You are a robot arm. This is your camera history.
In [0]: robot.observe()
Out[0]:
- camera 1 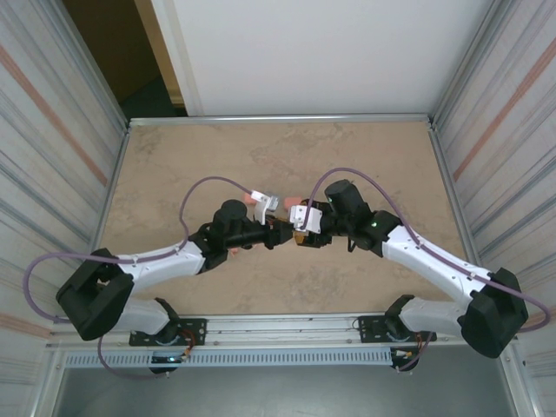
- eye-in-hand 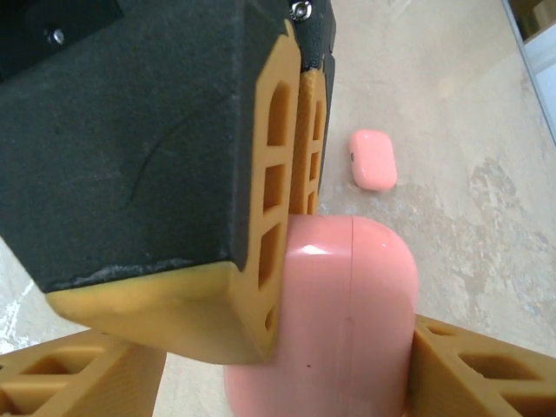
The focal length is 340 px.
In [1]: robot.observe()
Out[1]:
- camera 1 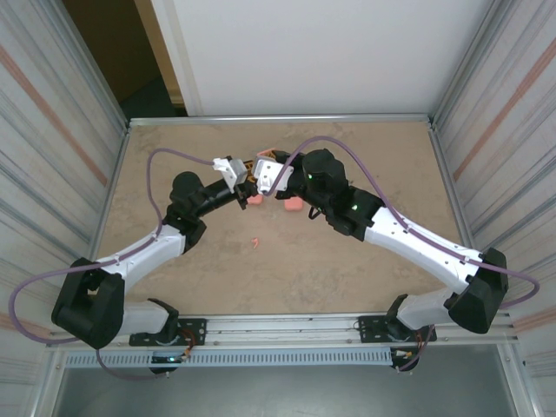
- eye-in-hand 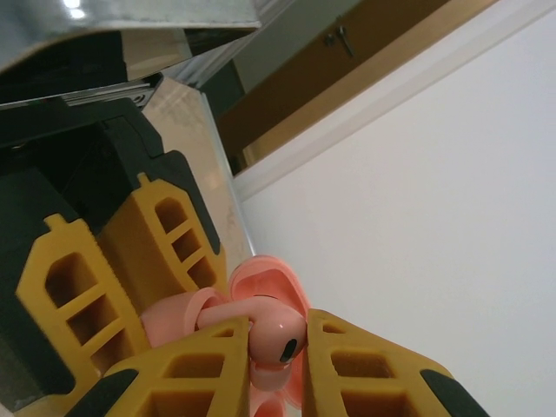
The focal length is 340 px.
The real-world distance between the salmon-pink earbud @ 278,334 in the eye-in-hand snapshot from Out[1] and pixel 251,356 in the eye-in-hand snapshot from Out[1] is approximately 0.8 cm.
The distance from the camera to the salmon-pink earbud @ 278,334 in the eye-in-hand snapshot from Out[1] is 8.3 cm.
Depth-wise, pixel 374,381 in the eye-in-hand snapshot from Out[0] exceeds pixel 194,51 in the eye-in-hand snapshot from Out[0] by 3.2 cm.
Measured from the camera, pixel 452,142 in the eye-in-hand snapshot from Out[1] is 56.0 cm away.
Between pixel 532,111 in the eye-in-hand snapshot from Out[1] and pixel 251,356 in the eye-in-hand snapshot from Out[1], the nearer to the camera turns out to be pixel 251,356 in the eye-in-hand snapshot from Out[1].
